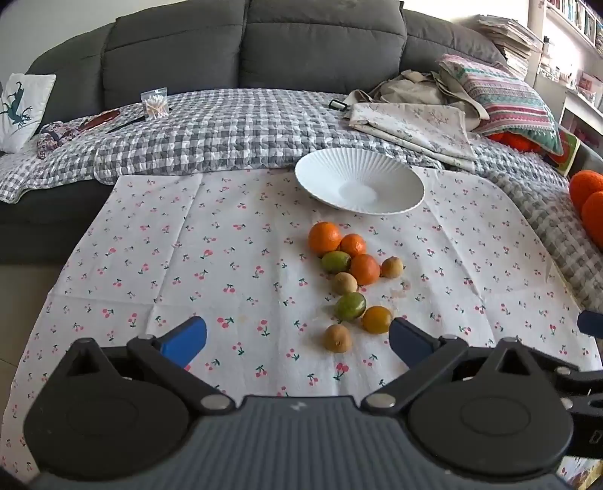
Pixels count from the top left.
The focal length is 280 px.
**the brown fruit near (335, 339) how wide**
0.027 m

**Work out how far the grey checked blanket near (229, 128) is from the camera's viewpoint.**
0.515 m

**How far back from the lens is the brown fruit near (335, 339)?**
0.255 m

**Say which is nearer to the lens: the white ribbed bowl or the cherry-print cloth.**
the cherry-print cloth

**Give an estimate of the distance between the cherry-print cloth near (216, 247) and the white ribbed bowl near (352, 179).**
0.271 m

